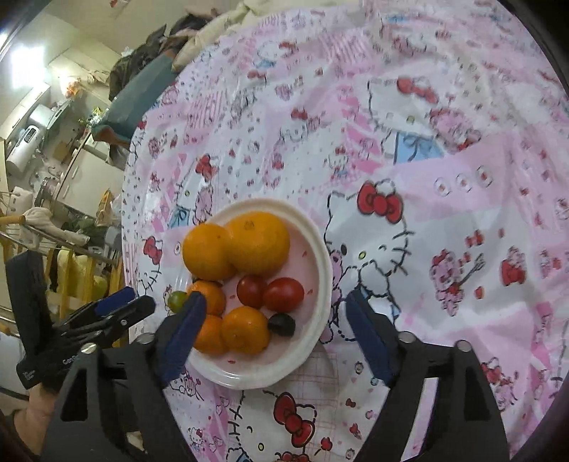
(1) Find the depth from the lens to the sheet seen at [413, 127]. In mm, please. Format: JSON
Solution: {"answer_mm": 168}
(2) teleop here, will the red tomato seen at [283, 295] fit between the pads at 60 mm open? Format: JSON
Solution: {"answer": true}
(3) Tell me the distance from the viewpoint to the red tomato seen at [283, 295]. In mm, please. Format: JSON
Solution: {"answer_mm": 181}
